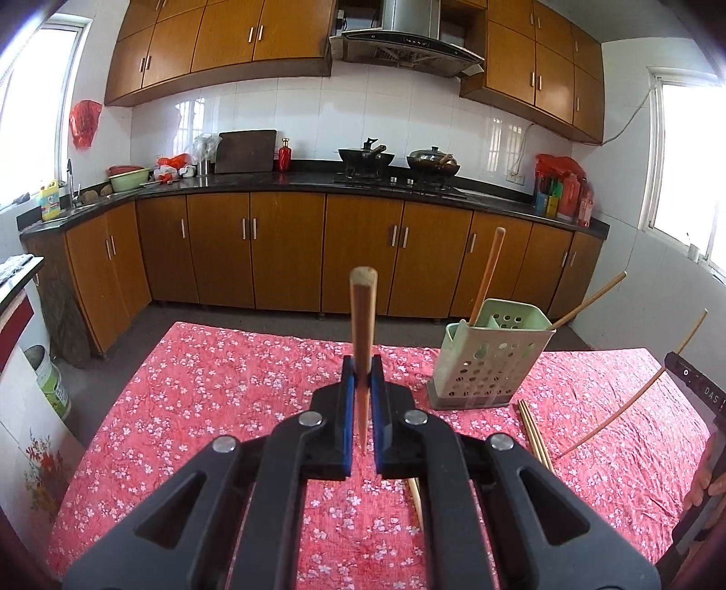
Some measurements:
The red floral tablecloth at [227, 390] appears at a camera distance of 0.326 m.
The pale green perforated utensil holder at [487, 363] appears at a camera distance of 0.302 m.
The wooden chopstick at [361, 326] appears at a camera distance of 0.092 m.
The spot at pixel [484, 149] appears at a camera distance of 1.656 m.
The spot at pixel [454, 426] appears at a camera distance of 0.319 m.
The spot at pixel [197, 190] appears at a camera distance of 1.168 m.
